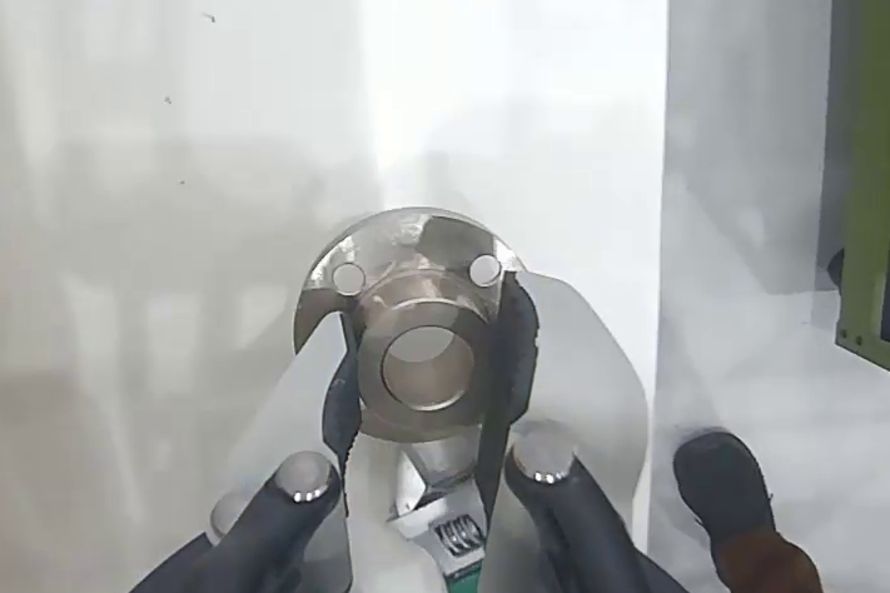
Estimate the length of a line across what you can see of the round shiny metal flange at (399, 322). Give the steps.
Actual size ≈ 5.1 cm
Opposite edges: (371, 434), (429, 209)
Apparent size = √((429 − 371)² + (434 − 209)²) = 232 px
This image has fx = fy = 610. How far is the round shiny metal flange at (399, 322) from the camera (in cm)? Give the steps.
Depth = focal length × actual size / apparent size = 610 × 5.1 / 232 = 13.4 cm
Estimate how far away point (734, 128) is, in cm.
69.1
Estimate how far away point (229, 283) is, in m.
0.165
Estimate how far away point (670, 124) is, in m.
0.693
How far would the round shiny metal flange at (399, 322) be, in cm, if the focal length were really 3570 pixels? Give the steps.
Depth = focal length × actual size / apparent size = 3570 × 5.1 / 232 = 78.5 cm
